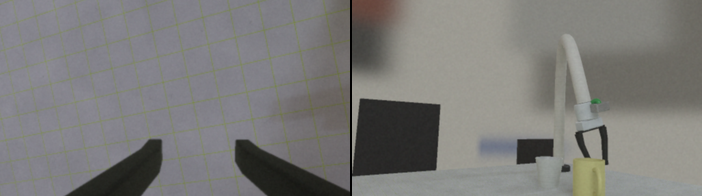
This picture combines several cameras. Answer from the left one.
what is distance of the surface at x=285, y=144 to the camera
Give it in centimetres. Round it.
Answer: 19cm or so.
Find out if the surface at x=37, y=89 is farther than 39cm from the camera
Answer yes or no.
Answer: no
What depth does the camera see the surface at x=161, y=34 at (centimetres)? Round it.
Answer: 21cm from the camera.
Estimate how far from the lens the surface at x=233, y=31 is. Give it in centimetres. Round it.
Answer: About 20cm from the camera.
